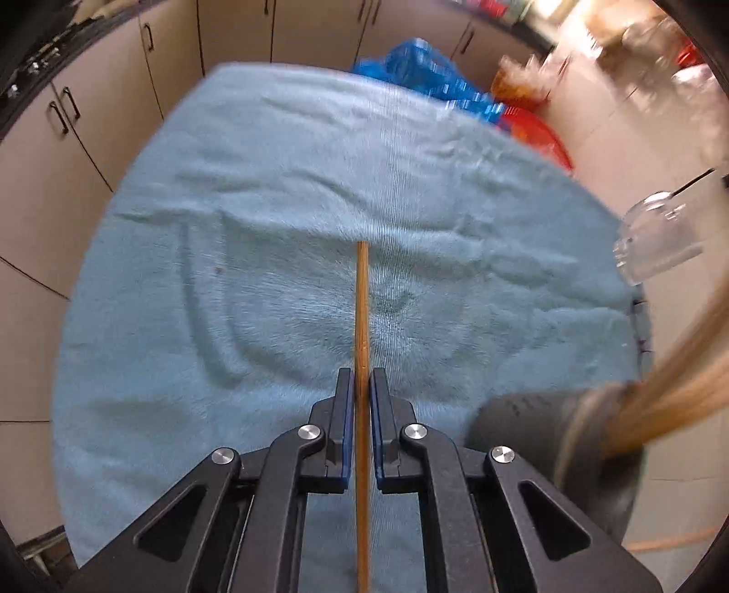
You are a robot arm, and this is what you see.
In the real scene, the dark round holder at (542, 438) and the blue cloth at (227, 283) are separated by 19.2 cm, point to point.
The distance from the camera to the blue cloth at (227, 283) is 15.4 cm.
Depth-wise, of pixel (397, 135) and the light wooden chopstick at (361, 310), the nearer is the light wooden chopstick at (361, 310).
The distance between the lens and pixel (141, 270) is 14.1 cm.
Between pixel (205, 127) and the dark round holder at (542, 438), the nearer to the camera turns out to be the dark round holder at (542, 438).
Pixel (366, 401) sits 12.0 cm from the camera.
